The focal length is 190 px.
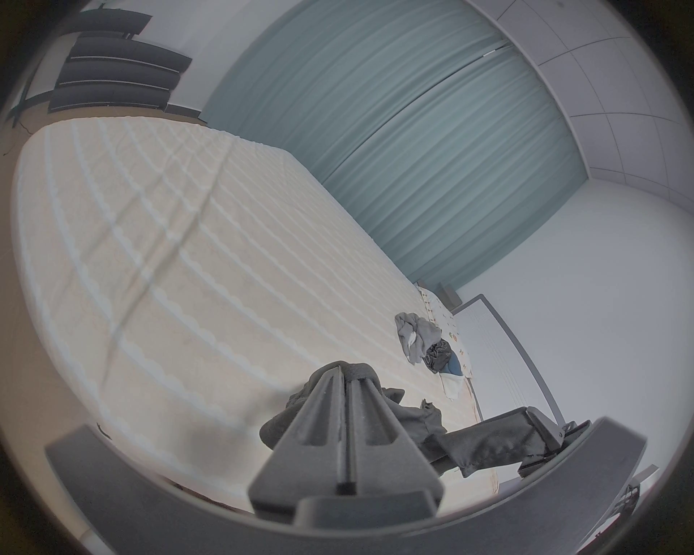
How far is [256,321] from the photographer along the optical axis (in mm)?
280

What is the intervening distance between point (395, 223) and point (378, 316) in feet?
3.907

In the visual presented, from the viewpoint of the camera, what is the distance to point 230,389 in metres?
0.189

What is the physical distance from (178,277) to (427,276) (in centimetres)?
192.7

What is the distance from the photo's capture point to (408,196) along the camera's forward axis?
4.853 feet

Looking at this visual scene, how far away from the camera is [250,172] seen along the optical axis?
1.815ft

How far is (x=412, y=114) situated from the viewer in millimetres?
1157

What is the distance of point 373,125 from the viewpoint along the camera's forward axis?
1242 millimetres

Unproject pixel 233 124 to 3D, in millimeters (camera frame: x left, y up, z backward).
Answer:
(1086, 1466, -1312)

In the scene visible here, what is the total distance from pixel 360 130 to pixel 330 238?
3.868 feet

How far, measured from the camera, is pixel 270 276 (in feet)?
1.201

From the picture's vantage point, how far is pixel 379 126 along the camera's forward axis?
1240mm

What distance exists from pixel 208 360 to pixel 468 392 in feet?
4.461

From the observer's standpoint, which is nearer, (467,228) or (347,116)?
(347,116)

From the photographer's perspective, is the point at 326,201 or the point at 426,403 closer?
the point at 426,403

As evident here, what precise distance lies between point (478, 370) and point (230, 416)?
4.770ft

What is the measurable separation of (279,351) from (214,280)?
15.5 centimetres

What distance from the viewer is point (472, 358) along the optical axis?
115.0 cm

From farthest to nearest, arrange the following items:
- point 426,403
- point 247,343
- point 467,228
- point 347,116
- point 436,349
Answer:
point 467,228
point 347,116
point 436,349
point 426,403
point 247,343

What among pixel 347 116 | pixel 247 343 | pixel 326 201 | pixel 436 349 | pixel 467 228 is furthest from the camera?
pixel 467 228

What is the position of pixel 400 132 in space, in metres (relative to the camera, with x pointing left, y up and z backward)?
(-0.436, 1.168, -1.243)

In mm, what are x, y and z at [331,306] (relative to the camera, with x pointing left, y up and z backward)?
(37, -74, -465)

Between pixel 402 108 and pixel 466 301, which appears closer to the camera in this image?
pixel 402 108
